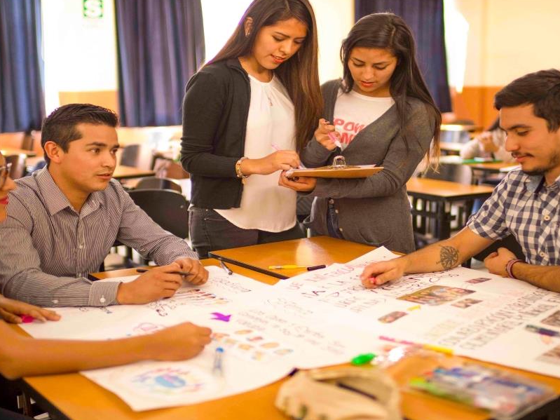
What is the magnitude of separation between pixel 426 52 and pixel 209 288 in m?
8.74

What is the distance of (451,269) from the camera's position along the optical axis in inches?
83.0

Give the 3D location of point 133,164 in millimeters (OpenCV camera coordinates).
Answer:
(-1186, -369, 5931)

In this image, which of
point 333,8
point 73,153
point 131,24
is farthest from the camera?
point 333,8

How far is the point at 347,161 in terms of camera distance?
254cm

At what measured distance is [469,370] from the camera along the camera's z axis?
1.27 m

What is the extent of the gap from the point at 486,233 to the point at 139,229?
41.5 inches

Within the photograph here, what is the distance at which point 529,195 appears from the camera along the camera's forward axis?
2.05 m

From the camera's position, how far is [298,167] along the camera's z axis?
2.33 meters

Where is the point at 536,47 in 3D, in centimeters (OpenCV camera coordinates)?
(338, -214, 948)

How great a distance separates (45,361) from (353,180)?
1.33 m

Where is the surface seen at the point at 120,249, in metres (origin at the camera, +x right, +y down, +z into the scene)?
(-1.27, 0.31, 5.87)

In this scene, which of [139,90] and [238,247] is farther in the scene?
[139,90]

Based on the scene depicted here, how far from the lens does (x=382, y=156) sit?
251 cm

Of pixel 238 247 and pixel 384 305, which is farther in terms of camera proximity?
pixel 238 247

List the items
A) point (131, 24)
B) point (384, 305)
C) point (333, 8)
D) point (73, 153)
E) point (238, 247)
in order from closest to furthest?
point (384, 305) < point (73, 153) < point (238, 247) < point (131, 24) < point (333, 8)

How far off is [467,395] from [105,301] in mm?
943

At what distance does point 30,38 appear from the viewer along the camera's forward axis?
7.04m

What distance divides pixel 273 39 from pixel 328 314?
104cm

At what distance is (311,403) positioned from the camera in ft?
3.74

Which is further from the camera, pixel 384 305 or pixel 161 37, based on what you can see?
pixel 161 37

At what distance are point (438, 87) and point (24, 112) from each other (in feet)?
18.8

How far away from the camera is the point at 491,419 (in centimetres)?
114
